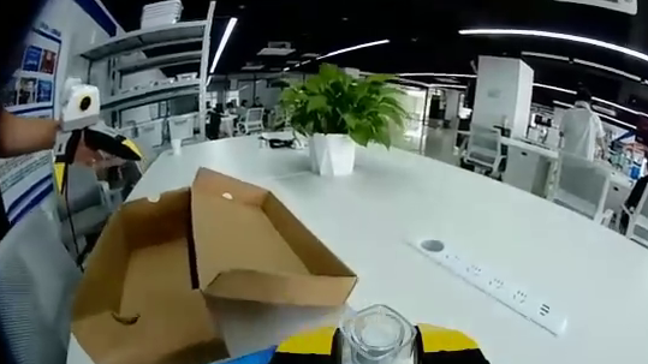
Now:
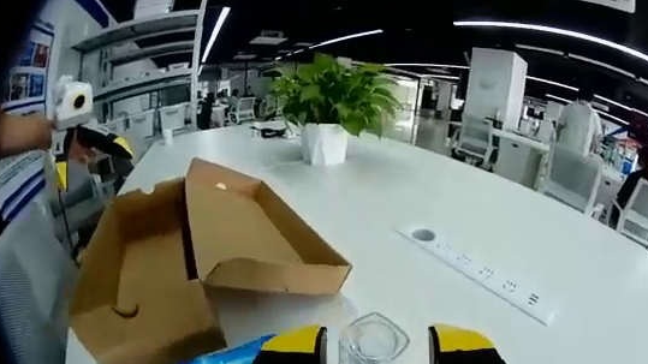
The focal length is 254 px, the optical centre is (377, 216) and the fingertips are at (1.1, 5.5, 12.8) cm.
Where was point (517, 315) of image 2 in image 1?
[528, 326]
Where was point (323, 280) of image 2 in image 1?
[328, 291]
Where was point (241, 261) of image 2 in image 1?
[242, 272]
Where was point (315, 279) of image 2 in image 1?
[320, 290]
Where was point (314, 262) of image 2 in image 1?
[320, 273]
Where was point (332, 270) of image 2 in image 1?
[338, 282]
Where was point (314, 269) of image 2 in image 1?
[319, 281]
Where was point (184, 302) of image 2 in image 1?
[186, 311]
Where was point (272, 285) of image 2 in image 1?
[275, 296]
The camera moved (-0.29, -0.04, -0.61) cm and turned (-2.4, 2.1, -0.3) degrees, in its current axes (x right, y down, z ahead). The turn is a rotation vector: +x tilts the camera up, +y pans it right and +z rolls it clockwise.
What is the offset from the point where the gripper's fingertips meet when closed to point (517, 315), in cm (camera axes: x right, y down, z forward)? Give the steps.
Match in image 1: (528, 326)
Lens distortion: too large to triangulate
Depth: about 27.1 cm
Right of the camera: about 17.8 cm
Down from the camera: about 12.6 cm
Offset = (right, down, depth) - fingertips = (17.8, 12.6, 27.1) - (1.1, 5.5, 12.8) = (16.7, 7.1, 14.3) cm
If I closed now, would that point be between the fingertips? no
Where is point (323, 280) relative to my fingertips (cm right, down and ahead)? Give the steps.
Match in image 1: (328, 291)
Lens distortion: small
Corrected for the turn = (328, 291) rotated by (2.4, -2.1, 0.3) degrees = (319, 280)
Disparity in x = 319 - 323 = -4 px, too small to triangulate
Depth: about 24.8 cm
Right of the camera: about -5.5 cm
Down from the camera: about 6.4 cm
Offset = (right, down, depth) - fingertips = (-5.5, 6.4, 24.8) - (1.1, 5.5, 12.8) = (-6.6, 0.9, 12.0) cm
If I closed now, would that point be between the fingertips? no
